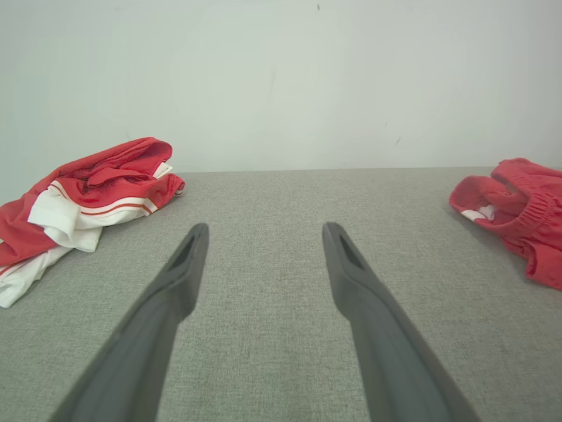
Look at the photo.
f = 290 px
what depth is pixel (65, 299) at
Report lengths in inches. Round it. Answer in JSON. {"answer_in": 9}
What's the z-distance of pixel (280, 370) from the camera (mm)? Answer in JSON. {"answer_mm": 182}
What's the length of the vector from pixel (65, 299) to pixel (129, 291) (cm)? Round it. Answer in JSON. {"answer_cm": 6}
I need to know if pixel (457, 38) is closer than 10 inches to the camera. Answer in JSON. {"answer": false}
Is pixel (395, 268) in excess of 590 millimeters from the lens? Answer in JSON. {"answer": false}
